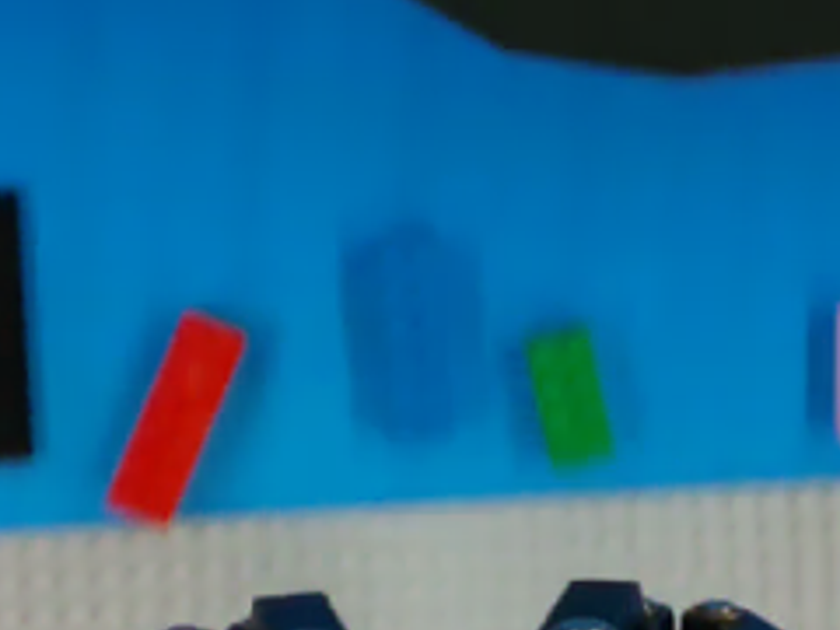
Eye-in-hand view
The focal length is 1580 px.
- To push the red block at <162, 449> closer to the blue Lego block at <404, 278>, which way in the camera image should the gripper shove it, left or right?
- right
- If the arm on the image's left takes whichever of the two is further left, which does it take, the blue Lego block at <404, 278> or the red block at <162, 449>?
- the red block
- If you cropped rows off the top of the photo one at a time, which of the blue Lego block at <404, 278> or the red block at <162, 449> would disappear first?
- the blue Lego block
